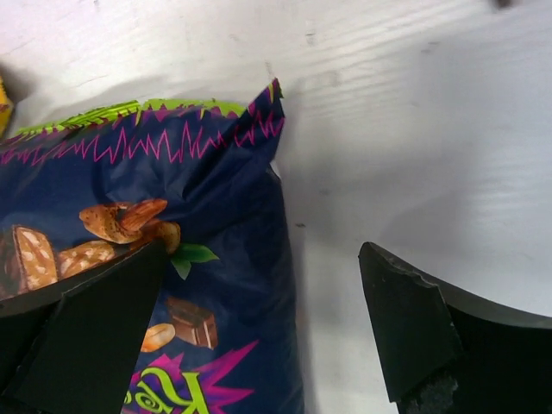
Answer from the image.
Input: is the surface at x=191, y=22 more distant from the lens than the surface at x=148, y=255
(yes/no)
Output: Yes
Input: Estimate the distance between the camera and the surface at x=275, y=164. Tell me briefly.
Output: Close to 160 mm.
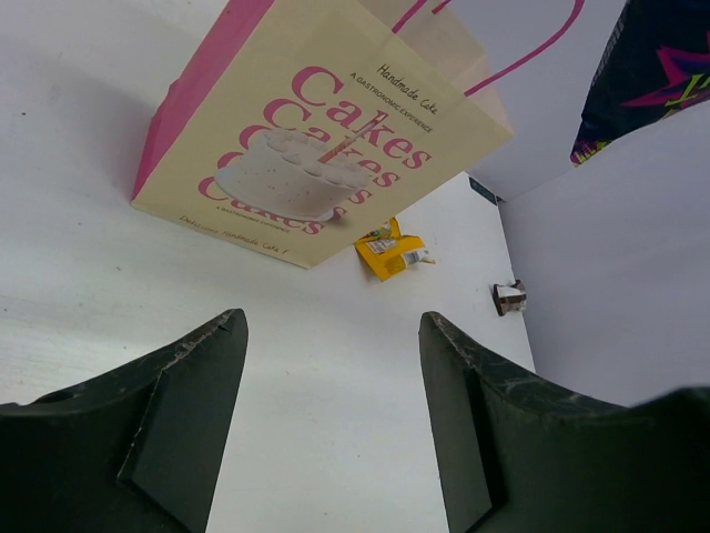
Input: is the surface at x=638, y=308 more distant from the lens than the surface at x=408, y=440
(yes/no)
Output: Yes
Input: Estimate the distance between the camera and the surface at x=220, y=308. Tell me briefly.
Output: Close to 422 mm.
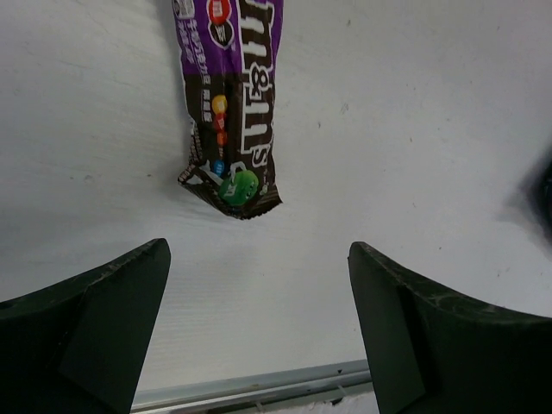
Input: is the surface at x=207, y=328 more distant from the lens than the surface at x=366, y=400
(yes/no)
Output: No
Input: Estimate the distance between the camera and the surface at x=434, y=361. Tell me briefly.
Output: Close to 72 mm.
